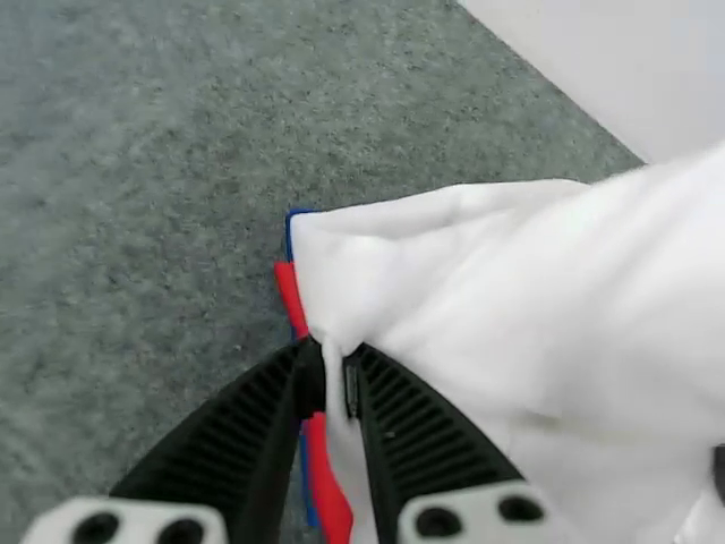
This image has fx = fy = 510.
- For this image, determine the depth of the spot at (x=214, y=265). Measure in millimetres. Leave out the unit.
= 245
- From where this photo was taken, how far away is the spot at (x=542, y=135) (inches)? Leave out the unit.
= 13.3
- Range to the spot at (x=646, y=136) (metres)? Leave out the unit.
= 0.366
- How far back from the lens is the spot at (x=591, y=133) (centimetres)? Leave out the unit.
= 34.9
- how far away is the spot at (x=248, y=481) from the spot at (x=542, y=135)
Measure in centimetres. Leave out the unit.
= 31.5
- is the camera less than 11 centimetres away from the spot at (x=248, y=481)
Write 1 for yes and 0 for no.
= 1
